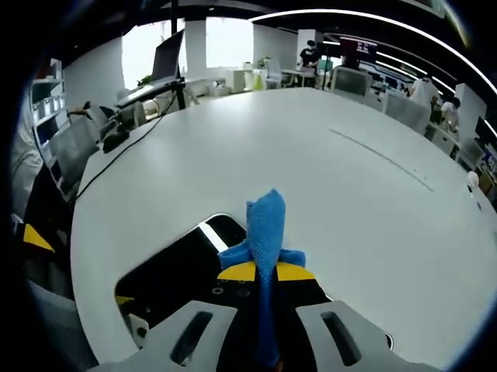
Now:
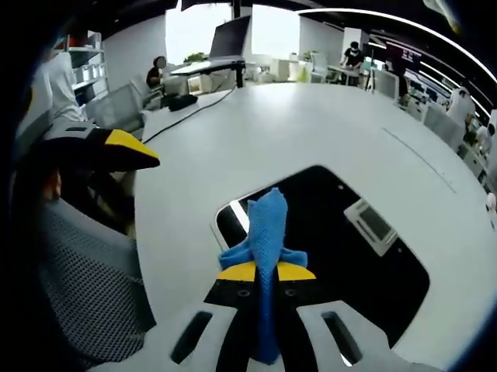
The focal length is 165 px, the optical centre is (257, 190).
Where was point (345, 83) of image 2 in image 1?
[302, 85]
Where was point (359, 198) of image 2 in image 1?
hidden
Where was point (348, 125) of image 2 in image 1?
[284, 136]
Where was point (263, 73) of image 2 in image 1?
[219, 86]
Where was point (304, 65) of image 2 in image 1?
[259, 73]
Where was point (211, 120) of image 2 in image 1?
[132, 162]
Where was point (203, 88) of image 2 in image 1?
[159, 110]
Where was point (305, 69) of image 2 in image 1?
[260, 77]
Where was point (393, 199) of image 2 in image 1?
[339, 239]
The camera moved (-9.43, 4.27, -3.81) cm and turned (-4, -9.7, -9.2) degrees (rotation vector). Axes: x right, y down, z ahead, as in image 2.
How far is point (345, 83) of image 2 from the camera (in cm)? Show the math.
In image 1: (302, 85)
Lens distortion: too large to triangulate
Depth ≈ 266.3 cm
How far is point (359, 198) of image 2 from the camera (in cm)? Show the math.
In image 1: hidden, so can't triangulate
Depth ≈ 17.5 cm
